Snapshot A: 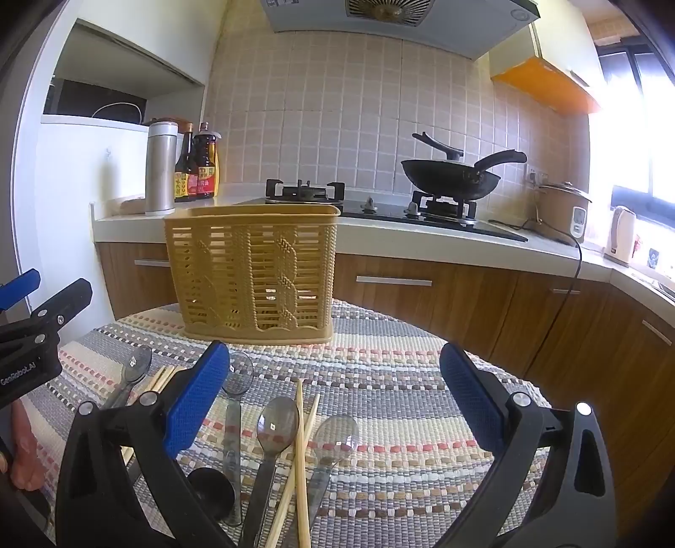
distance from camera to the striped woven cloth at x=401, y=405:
20.3 centimeters
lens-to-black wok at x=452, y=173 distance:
57.7 centimeters
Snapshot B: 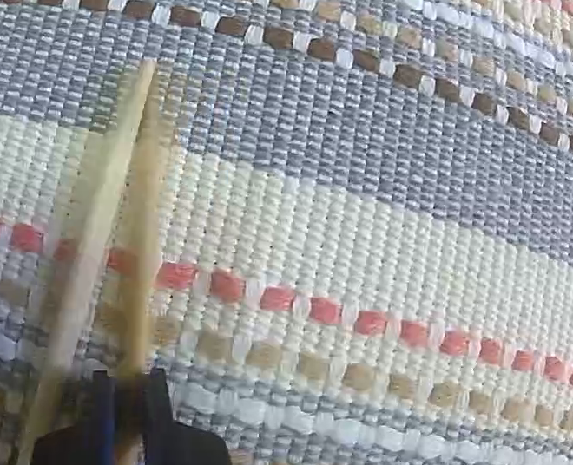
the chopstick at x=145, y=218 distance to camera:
12.7 centimeters
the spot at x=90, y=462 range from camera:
7.6 centimeters
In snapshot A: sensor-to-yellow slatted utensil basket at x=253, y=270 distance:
24.3 centimeters
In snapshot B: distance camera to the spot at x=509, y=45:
15.7 centimeters
